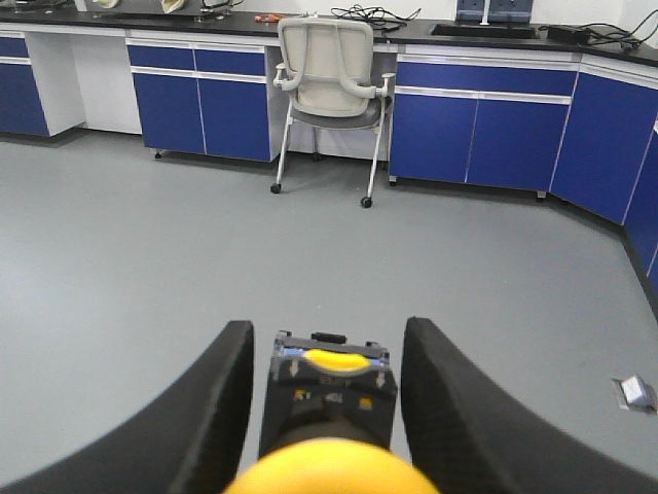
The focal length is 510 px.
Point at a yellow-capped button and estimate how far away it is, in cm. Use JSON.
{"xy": [339, 362], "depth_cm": 11.5}
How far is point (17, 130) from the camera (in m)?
3.22
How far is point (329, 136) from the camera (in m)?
3.05
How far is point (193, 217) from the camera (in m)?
2.40
